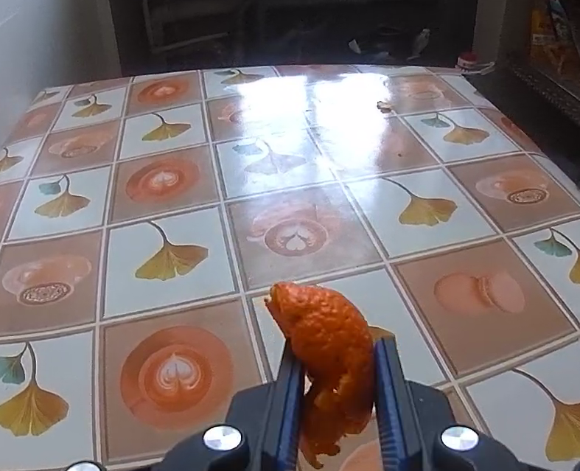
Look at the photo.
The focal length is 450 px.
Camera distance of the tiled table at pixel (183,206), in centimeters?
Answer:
35.2cm
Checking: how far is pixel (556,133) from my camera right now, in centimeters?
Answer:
112.6cm
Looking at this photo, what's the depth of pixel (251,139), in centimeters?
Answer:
42.6cm
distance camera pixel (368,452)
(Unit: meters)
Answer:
0.199m
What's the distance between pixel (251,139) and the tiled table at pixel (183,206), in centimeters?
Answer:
11.2cm
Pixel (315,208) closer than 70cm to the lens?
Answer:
yes
